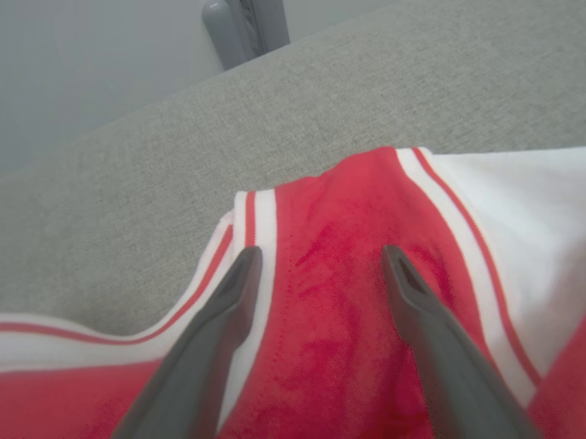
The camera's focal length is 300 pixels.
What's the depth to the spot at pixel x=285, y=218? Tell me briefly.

Depth: 11.7 cm.

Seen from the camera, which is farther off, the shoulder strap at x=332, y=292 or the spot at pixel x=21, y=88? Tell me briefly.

The spot at pixel x=21, y=88, by depth.

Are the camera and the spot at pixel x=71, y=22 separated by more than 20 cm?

yes

